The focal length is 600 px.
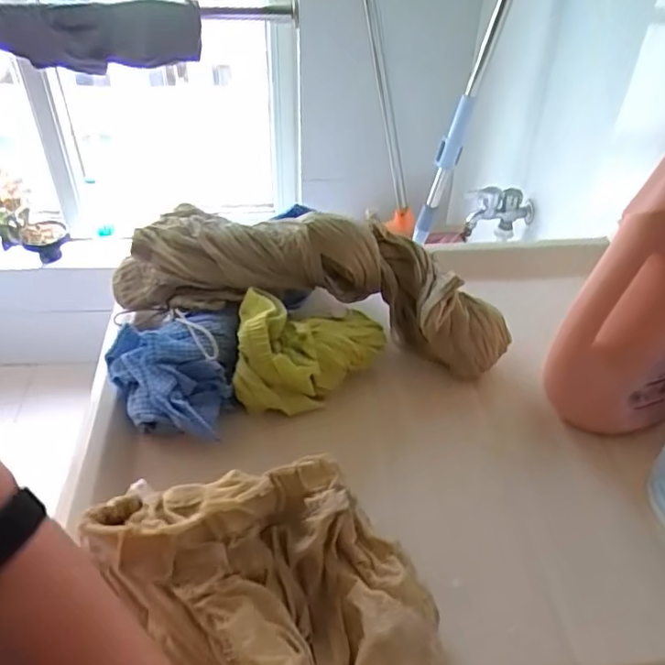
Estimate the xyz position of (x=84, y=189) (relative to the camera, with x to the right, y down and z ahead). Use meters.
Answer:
(-0.645, -0.373, 1.570)

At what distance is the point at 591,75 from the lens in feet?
3.60

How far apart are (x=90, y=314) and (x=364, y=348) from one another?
1397 mm

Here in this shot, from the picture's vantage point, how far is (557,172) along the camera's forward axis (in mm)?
1210

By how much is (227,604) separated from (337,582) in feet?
0.24

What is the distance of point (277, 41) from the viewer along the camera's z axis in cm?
148.2

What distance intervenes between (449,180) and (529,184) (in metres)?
0.19

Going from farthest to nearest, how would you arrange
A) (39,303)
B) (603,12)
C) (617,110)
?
1. (39,303)
2. (617,110)
3. (603,12)

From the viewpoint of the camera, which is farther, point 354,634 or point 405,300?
point 405,300

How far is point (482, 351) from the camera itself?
541mm

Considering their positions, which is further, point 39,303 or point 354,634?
point 39,303

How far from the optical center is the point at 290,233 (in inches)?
21.04

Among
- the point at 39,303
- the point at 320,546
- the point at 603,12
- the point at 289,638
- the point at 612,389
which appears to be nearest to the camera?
the point at 289,638

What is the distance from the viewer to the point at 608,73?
111.2cm

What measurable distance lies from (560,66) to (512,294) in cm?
61.4

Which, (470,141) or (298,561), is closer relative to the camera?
(298,561)

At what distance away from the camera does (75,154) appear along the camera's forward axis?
4.967 ft

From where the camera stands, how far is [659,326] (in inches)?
17.36

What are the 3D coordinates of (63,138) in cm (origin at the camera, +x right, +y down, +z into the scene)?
(-65.3, -47.0, 146.4)

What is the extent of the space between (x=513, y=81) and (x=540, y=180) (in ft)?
0.77

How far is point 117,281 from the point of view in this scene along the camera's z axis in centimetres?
56.0

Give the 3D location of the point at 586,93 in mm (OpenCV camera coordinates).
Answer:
(472, -443, 1118)

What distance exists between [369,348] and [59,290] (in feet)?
4.53
